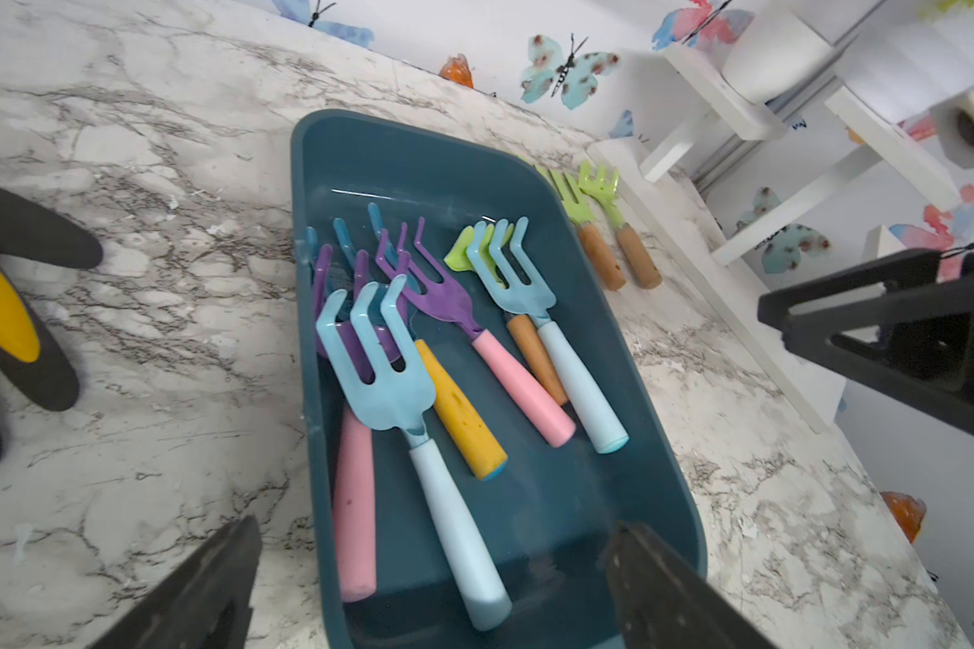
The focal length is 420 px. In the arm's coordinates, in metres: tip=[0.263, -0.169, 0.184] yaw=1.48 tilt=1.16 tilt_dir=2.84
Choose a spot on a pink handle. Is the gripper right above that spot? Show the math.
Pink handle: at (527, 392)
Going straight down, the gripper lands at: (322, 582)
Gap right in the image ≈ 0.152 m
Gap up in the image ≈ 0.127 m
Image right, in the arm's axes = (cos(yaw), sin(yaw)) = (cos(1.48), sin(1.48)) = (0.091, 0.996)
Image up, in the arm's axes = (-sin(yaw), cos(yaw)) = (-0.996, 0.091)
Move = gap right × image right + gap up × image up = 0.152 × (0.091, 0.996) + 0.127 × (-0.996, 0.091) = (-0.113, 0.163) m
Target = tip + move = (0.263, -0.169) + (-0.113, 0.163) = (0.150, -0.006) m
Distance to move = √((-0.113)² + 0.163²) = 0.198 m
Lined up (within 0.02 m)? 0.198 ≥ 0.02, so no
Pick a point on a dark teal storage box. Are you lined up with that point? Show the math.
Dark teal storage box: at (548, 508)
Going straight down, the gripper lands at: (322, 582)
Gap right in the image ≈ 0.173 m
Gap up in the image ≈ 0.054 m
Image right, in the arm's axes = (cos(yaw), sin(yaw)) = (cos(1.48), sin(1.48)) = (0.091, 0.996)
Image up, in the arm's axes = (-sin(yaw), cos(yaw)) = (-0.996, 0.091)
Move = gap right × image right + gap up × image up = 0.173 × (0.091, 0.996) + 0.054 × (-0.996, 0.091) = (-0.038, 0.177) m
Target = tip + move = (0.263, -0.169) + (-0.038, 0.177) = (0.225, 0.008) m
Distance to move = √((-0.038)² + 0.177²) = 0.181 m
Lined up (within 0.02 m)? 0.181 ≥ 0.02, so no
